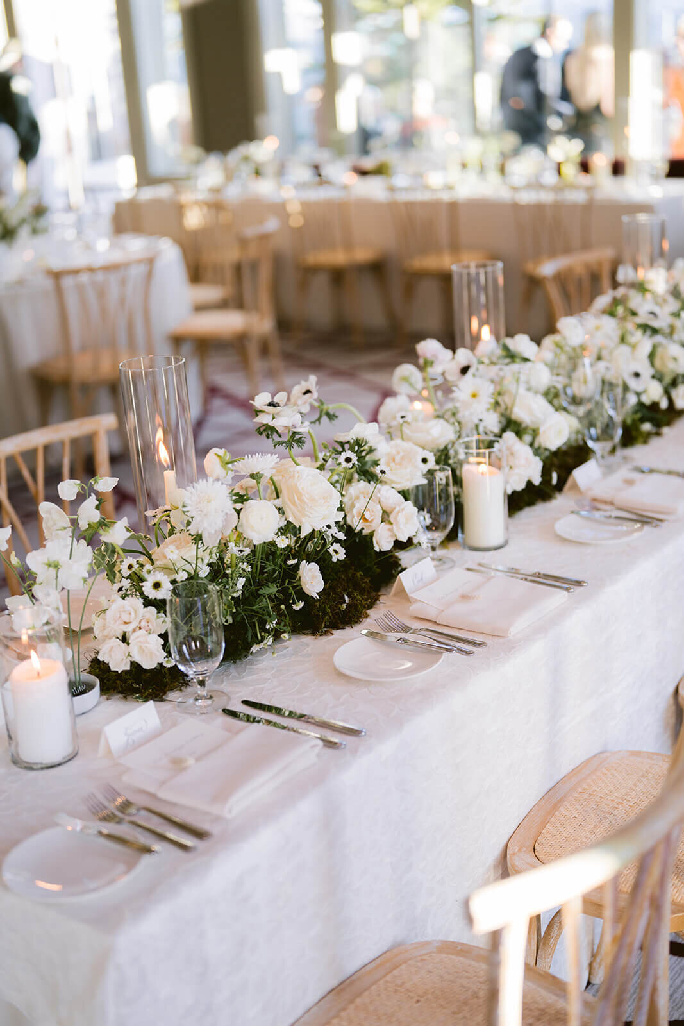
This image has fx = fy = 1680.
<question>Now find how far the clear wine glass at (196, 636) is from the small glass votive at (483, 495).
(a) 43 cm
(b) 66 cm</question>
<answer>(b) 66 cm</answer>
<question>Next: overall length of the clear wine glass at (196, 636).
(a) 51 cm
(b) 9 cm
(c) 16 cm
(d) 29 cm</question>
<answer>(c) 16 cm</answer>
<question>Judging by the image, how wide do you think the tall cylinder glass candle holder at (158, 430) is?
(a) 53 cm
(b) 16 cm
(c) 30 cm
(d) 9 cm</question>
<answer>(d) 9 cm</answer>
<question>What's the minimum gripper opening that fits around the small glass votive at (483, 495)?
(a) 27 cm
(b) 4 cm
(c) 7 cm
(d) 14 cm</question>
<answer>(c) 7 cm</answer>
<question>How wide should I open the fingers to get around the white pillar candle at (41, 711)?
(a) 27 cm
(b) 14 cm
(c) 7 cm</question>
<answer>(c) 7 cm</answer>
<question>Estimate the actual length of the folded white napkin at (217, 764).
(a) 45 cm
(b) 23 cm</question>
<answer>(b) 23 cm</answer>
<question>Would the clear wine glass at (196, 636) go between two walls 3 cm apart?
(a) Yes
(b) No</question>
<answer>(b) No</answer>
